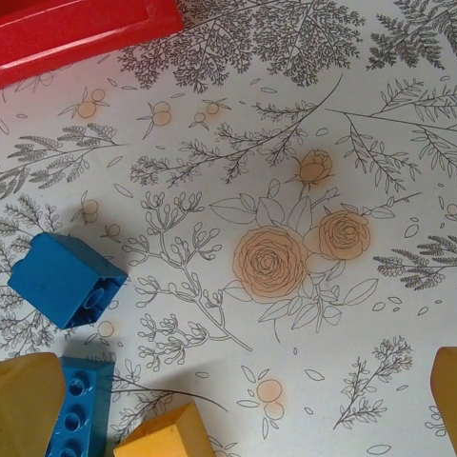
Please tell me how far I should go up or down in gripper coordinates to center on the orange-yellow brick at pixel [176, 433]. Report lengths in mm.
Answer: You'd move 78 millimetres down.
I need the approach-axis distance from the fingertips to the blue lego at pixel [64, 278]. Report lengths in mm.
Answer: 81 millimetres ahead.
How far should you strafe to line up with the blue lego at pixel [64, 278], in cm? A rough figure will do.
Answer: Something like 9 centimetres to the left.
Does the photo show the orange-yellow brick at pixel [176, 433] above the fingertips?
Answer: No.
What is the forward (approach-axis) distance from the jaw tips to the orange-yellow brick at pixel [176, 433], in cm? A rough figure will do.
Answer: It's 4 centimetres.
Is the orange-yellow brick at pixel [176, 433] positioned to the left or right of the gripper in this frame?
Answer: Left, as far as I can tell.
